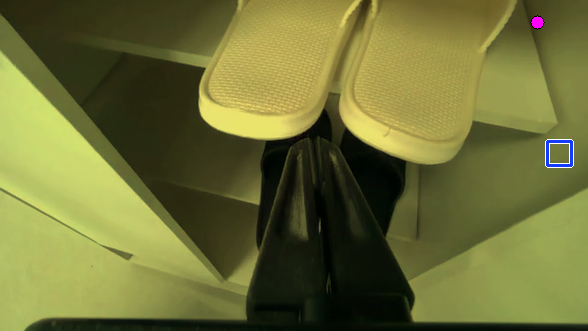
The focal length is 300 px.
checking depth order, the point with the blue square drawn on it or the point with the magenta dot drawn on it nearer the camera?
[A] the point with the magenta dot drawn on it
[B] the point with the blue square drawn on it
B
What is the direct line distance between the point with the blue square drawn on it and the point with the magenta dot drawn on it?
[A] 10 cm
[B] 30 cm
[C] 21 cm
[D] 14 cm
D
